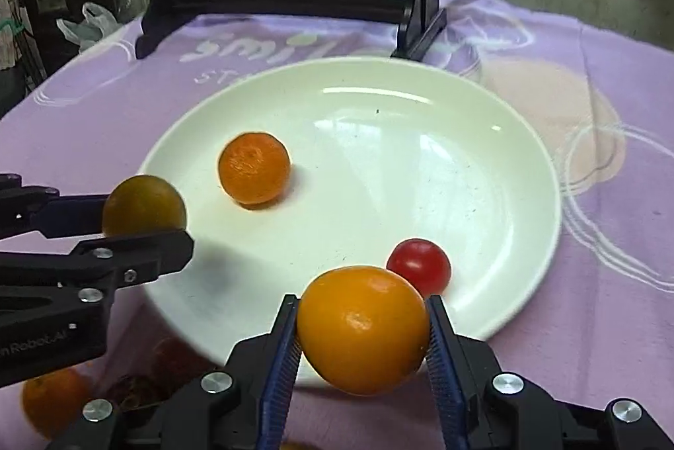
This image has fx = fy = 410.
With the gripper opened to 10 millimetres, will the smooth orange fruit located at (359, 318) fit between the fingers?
No
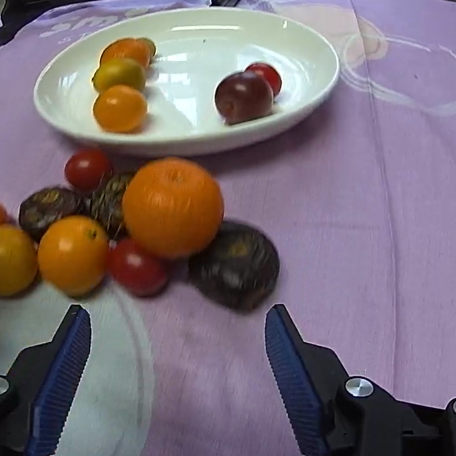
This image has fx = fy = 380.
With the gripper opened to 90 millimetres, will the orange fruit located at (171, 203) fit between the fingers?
Yes
